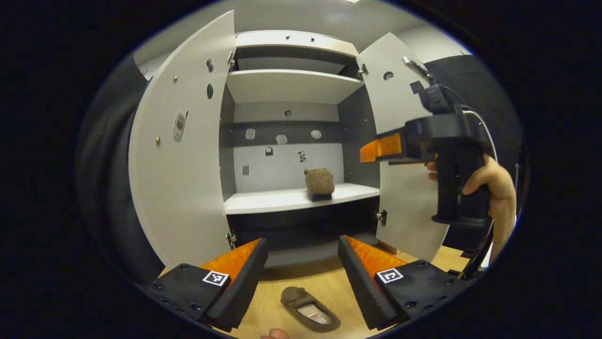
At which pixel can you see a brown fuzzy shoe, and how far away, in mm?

[320, 182], 413 mm

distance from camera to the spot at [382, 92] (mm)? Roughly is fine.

386

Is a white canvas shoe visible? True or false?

False

